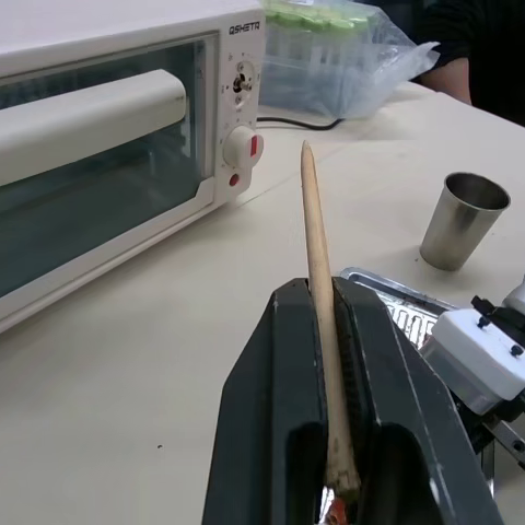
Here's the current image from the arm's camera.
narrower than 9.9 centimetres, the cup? Yes.
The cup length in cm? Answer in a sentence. Physically, the cup is about 10.0 centimetres in length.
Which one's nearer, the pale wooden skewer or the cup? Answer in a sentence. From the camera's viewpoint, the closer of the pale wooden skewer and the cup is the pale wooden skewer.
